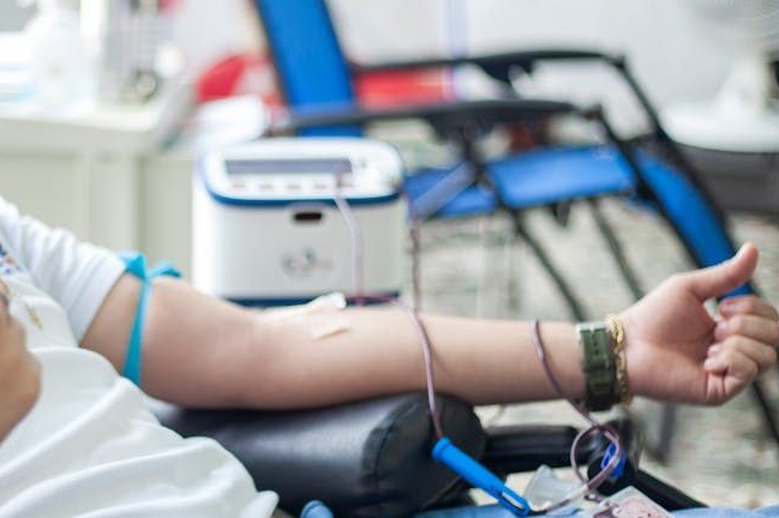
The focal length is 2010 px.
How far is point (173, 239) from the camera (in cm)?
221.3
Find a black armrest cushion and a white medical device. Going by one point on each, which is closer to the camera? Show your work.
Black armrest cushion: at (345, 452), depth ~ 142.8 cm
White medical device: at (298, 220), depth ~ 188.1 cm
Compare the depths: 142.8 < 188.1
Answer: black armrest cushion
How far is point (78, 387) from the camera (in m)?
1.386
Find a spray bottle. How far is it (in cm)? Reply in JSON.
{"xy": [53, 30], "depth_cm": 222.2}
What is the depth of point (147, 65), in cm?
232.4
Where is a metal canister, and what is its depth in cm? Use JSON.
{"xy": [125, 22], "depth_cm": 230.2}
